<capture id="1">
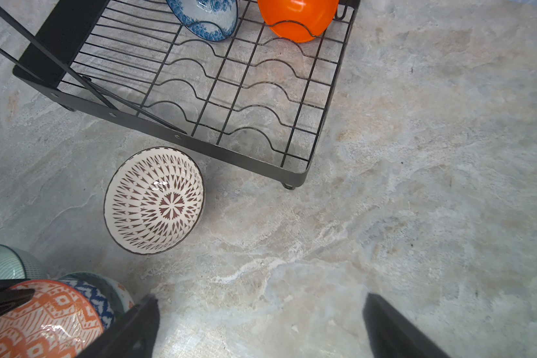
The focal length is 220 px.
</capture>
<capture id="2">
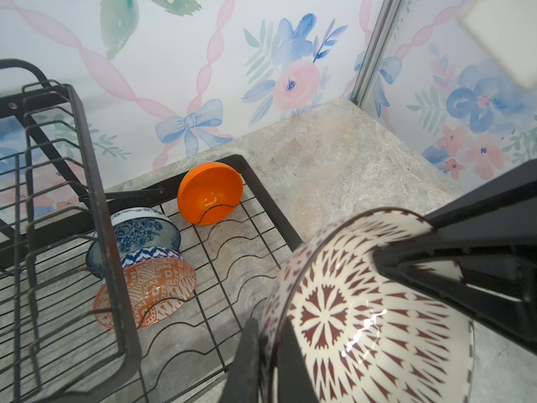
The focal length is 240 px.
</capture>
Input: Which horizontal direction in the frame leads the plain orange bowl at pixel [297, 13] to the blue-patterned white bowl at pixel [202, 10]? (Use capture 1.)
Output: left
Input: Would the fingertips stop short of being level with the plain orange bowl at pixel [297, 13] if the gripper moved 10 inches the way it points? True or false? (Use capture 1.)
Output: true
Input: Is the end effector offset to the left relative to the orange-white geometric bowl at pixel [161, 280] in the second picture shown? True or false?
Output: false
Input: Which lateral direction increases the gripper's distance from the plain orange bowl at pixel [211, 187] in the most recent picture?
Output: right
